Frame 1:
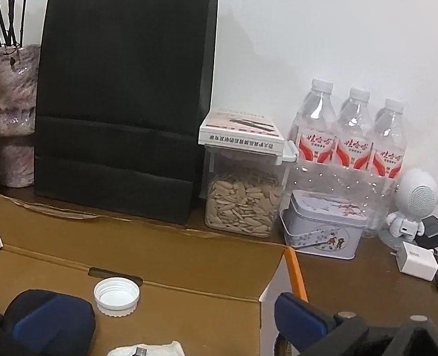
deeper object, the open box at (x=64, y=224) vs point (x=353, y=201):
point (x=353, y=201)
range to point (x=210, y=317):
11.3in
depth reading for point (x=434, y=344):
2.7in
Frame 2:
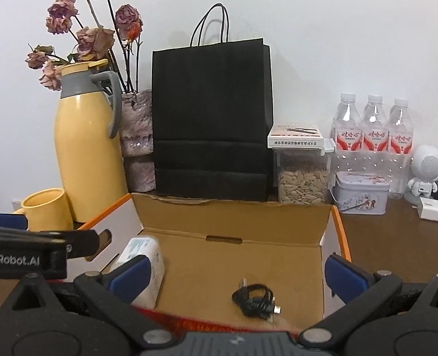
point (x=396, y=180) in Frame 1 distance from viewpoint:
19.0in
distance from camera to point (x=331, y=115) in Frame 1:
18.9in
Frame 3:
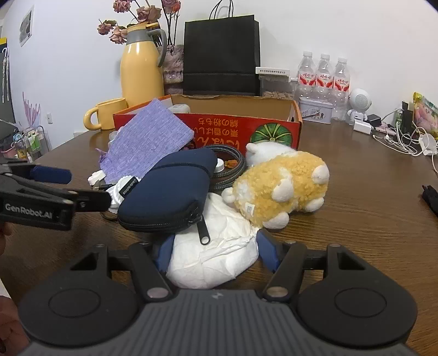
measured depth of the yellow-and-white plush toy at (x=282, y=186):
6.3in
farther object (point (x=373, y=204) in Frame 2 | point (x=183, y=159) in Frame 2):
point (x=183, y=159) in Frame 2
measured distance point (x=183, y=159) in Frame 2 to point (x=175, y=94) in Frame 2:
5.6in
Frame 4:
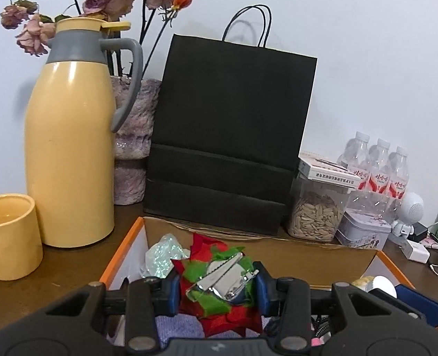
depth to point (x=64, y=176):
11.1in
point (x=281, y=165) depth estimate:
16.9in
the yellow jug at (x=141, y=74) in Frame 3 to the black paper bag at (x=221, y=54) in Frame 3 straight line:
10.2in
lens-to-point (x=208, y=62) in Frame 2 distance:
20.0in
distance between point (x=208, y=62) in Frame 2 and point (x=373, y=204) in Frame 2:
16.8in
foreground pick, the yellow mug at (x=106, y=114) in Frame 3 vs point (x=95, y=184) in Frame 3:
point (x=95, y=184) in Frame 3
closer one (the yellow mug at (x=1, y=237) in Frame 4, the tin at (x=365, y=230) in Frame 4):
the yellow mug
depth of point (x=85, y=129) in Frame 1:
17.4in
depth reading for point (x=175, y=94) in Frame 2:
21.7in
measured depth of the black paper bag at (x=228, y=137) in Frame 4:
17.0in
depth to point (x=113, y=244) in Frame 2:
15.1in
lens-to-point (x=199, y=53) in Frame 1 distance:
15.4in
